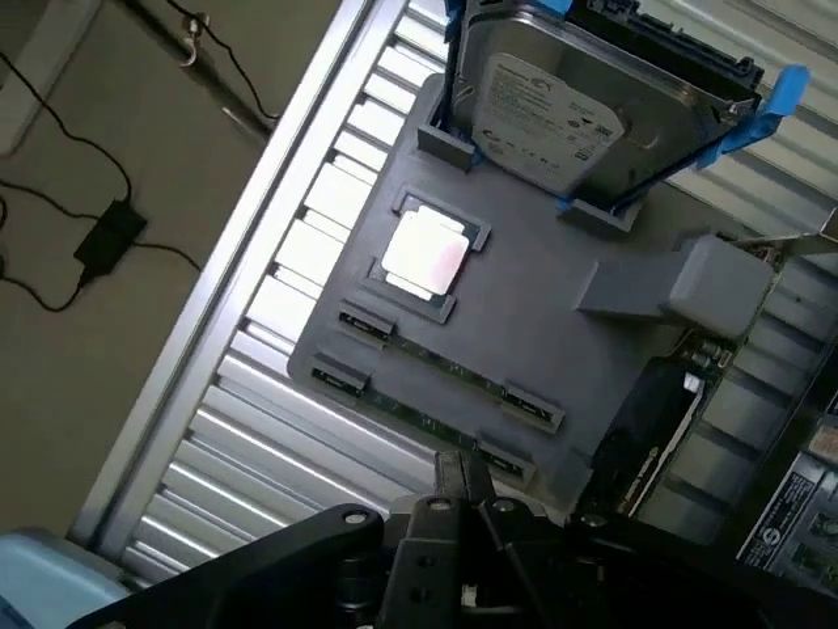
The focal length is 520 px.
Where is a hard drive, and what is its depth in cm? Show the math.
Pixel: (563, 113)
Endpoints: (459, 30), (701, 151)
Span in pixels = √((701 − 459)² + (151 − 30)²) = 271 px
Actual span ≈ 10.1 cm
Depth = focal length × actual span / span in pixels = 520 × 10.1 / 271 = 19.4 cm
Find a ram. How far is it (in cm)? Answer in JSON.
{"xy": [427, 422], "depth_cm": 31.5}
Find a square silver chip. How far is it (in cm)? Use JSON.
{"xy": [427, 250], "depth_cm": 29.8}
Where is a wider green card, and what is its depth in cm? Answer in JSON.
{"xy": [655, 427], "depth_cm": 24.4}
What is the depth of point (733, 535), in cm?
30.7
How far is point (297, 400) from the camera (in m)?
0.325
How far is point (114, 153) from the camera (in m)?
1.153
